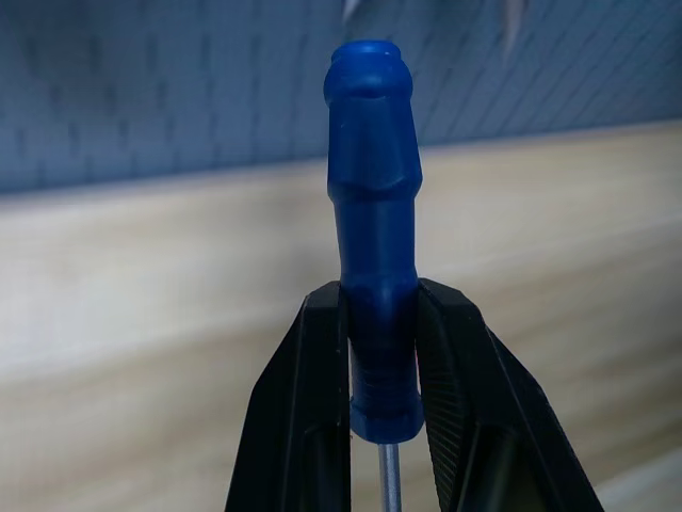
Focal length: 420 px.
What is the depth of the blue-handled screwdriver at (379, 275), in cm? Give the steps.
Real size ≈ 1.7 cm
Opposite edges: (341, 277), (416, 274)
Size in the image = √((416 − 341)² + (277 − 274)²) = 75 px
Depth = focal length × real size / size in the image = 420 × 1.7 / 75 = 9.5 cm
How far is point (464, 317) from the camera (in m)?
0.076
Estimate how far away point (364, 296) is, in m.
0.092
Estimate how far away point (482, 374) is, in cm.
6.6
